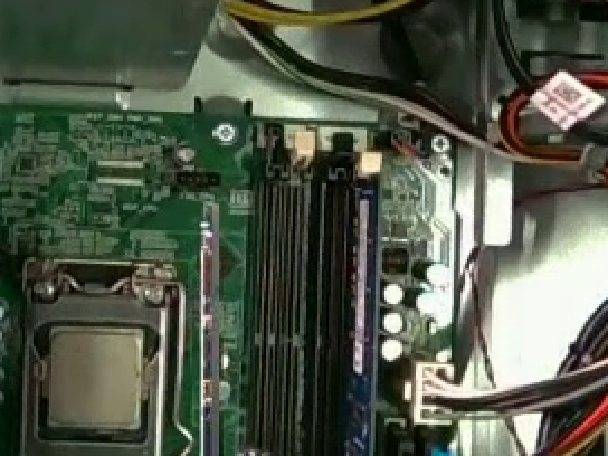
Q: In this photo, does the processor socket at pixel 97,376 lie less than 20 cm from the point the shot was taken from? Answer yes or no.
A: no
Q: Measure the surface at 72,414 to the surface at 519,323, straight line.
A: 16 cm
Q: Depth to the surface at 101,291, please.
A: 28 cm
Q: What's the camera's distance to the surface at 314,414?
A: 30 cm
